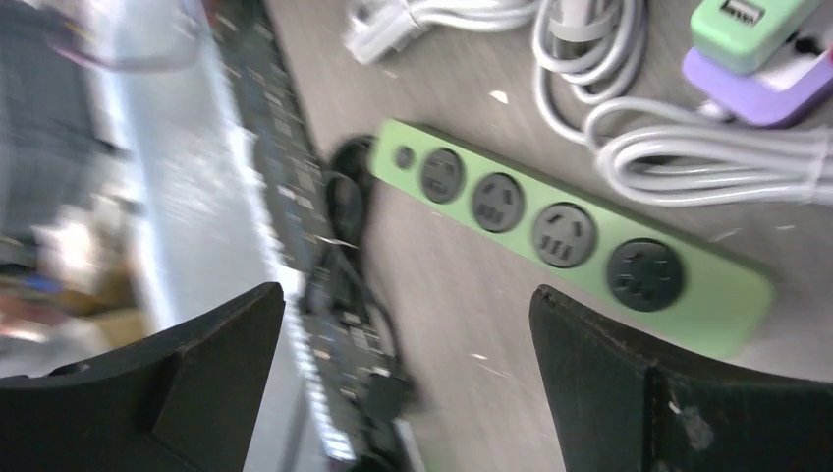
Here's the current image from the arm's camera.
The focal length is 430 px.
vector from the fingertips to the teal USB adapter, camera axes (x right, y up, z forward), in metres? 0.114, 0.089, -0.009
What translation vector, in metres, points from the camera to the green socket strip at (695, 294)? Axes: x right, y up, z forward. 0.132, -0.025, 0.195
